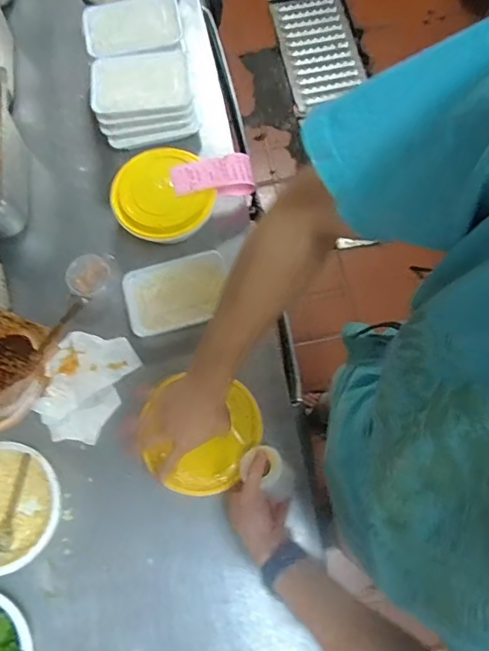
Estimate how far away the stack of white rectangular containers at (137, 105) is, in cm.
88.8
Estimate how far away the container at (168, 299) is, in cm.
81.1
